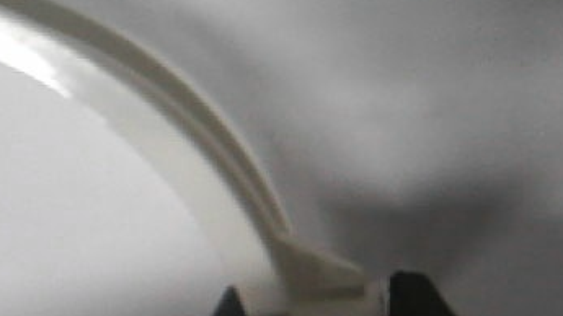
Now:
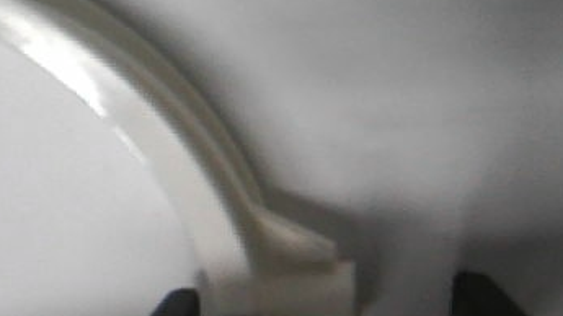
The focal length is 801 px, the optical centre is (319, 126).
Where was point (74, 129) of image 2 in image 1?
[78, 132]
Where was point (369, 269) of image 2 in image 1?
[362, 257]
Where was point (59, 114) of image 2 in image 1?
[63, 118]
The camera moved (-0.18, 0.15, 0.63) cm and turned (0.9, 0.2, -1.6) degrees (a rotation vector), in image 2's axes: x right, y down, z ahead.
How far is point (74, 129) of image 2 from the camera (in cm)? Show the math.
Same point in image 1: (78, 132)
Lens distortion: small
With the camera's turn undone = (78, 132) rotated by (-0.9, -0.2, 1.6) degrees = (75, 138)
Disparity in y = 138 - 129 = 9 px, too small to triangulate
Estimated depth ~ 12.3 cm
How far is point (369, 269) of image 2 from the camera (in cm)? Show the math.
Same point in image 1: (362, 257)
Lens distortion: small
With the camera's turn undone = (362, 257) rotated by (-0.9, -0.2, 1.6) degrees = (355, 271)
Disparity in x = 355 - 369 = -14 px
Pixels from centre = 355 - 319 = 36 px
Depth = (focal length * move right - pixels from centre * move ahead) / disparity = (801 * (-0.18) - 36 * 0.63) / (-14) = (-144.18 - 22.68) / (-14) = -166.86 / (-14) = 11.9 cm
